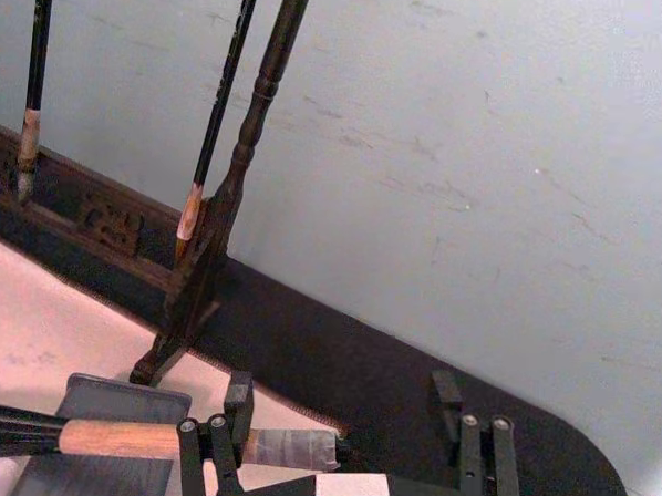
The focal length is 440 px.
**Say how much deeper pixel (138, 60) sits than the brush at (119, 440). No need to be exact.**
Approximately 0.25 m.

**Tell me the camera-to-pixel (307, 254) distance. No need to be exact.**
0.45 m, roughly.

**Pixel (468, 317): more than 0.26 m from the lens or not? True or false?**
true

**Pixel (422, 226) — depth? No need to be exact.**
0.41 m or so.

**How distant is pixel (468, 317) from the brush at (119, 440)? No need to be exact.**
Around 0.34 m, point to point.

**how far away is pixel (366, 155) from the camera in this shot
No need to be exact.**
Somewhere near 0.40 m.

